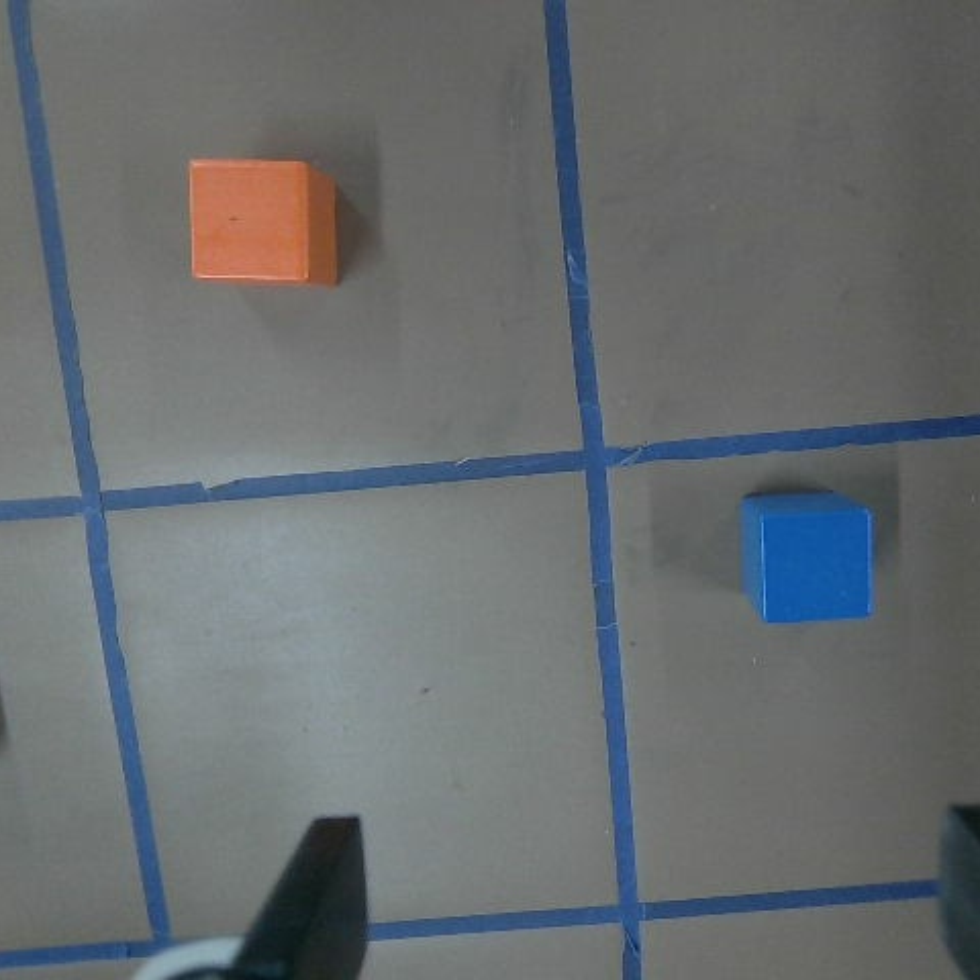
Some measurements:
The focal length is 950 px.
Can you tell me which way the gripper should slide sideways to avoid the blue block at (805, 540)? left
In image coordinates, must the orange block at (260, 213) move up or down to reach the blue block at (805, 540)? down
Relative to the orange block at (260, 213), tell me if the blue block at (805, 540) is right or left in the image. right
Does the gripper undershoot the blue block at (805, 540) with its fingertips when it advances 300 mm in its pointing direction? No.
